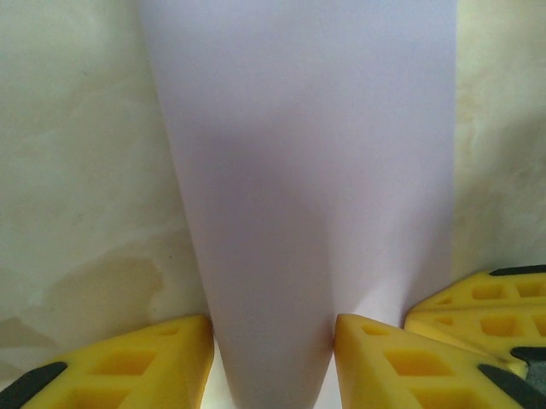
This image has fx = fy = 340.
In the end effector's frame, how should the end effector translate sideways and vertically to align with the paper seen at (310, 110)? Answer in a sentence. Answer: In the end effector's frame, pointing the fingers straight at the paper seen at (310, 110) calls for a shift of 0.4 in to the right and 2.2 in up.
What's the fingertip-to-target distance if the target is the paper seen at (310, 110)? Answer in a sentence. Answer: Distance from the claw tips to the paper seen at (310, 110) is estimated at 2.4 in.
